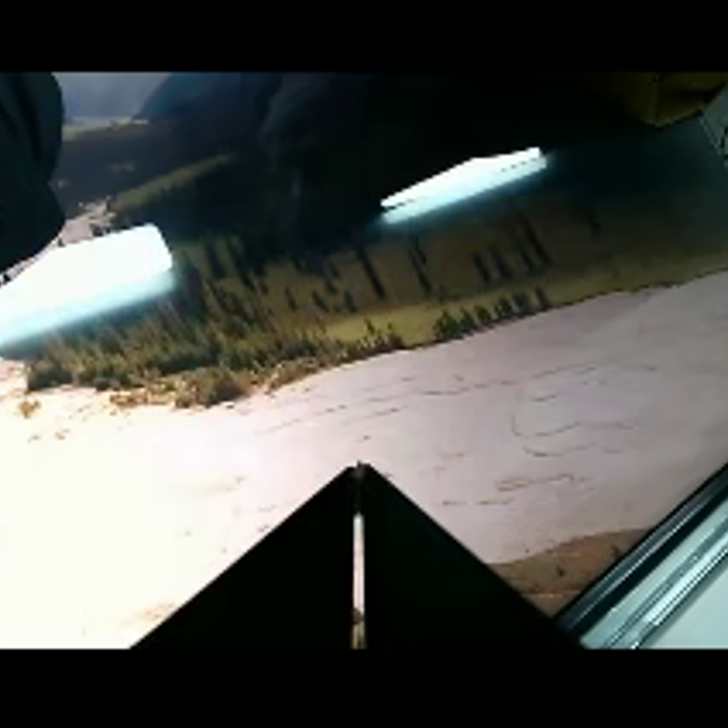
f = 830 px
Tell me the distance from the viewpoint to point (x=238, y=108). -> 0.72 m
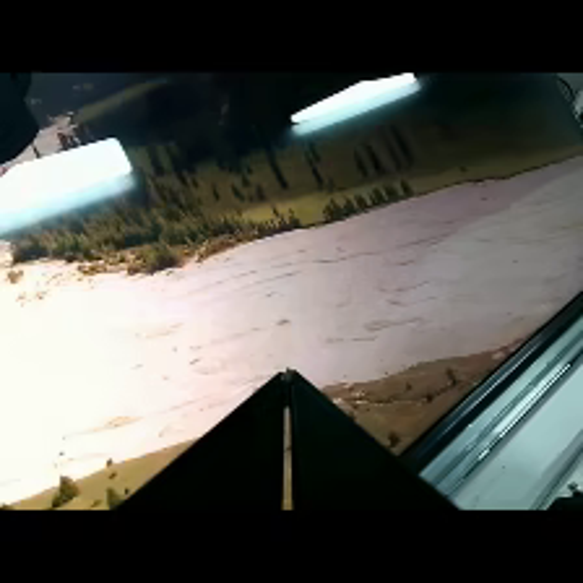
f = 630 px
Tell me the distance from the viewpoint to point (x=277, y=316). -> 0.65 m
